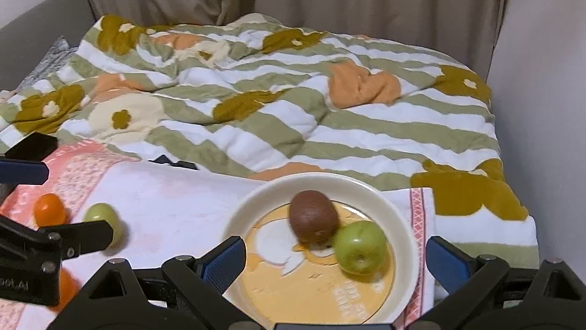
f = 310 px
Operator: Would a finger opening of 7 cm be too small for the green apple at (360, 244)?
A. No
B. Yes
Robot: A.
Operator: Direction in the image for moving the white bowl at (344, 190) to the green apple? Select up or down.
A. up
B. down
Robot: B.
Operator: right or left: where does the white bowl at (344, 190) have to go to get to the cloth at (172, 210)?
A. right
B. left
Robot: B.
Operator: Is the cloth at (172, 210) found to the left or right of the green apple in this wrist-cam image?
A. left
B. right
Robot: A.
